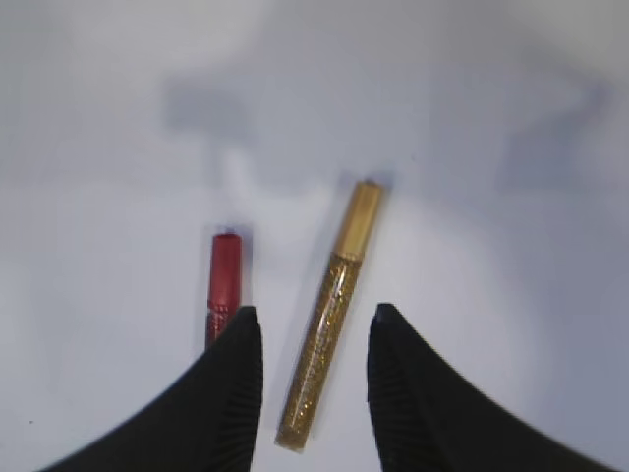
the spot at pixel <28, 72> distance from viewpoint = 22 cm
the spot at pixel <316, 270> distance from viewpoint = 21 cm
the spot at pixel <360, 450> distance from viewpoint = 23 cm
the spot at pixel <611, 279> distance from viewpoint = 20 cm
the spot at pixel <180, 16> distance from viewpoint = 21 cm
the spot at pixel <326, 233> distance from viewpoint = 21 cm
line length the spot at pixel <611, 279> to the spot at pixel <28, 72> = 27 cm
